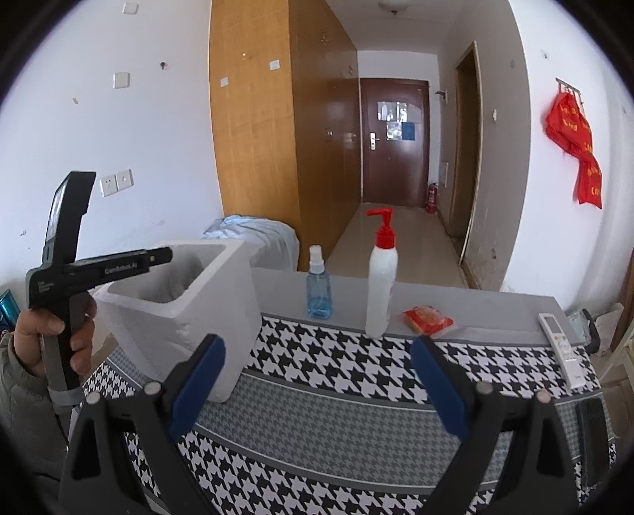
(1) Distance between the surface at [215, 132] and the surface at [313, 199] please
Solution: Approximately 83.5 centimeters.
(2) Distance between the surface at [217, 229] and the surface at [184, 261] please
Solution: Approximately 122.6 centimeters.
(3) Distance between the surface at [299, 400] and the surface at [146, 107] please
Solution: Approximately 140.1 centimeters.
(4) In this picture, how far from the camera is the surface at [217, 229]?
Solution: Approximately 147.1 centimeters.
(5) Find the distance between the surface at [266, 298] and the camera.
Solution: Approximately 47.9 centimeters.
(6) What's the z-distance of the surface at [313, 199] from the camera?
Solution: Approximately 164.9 centimeters.
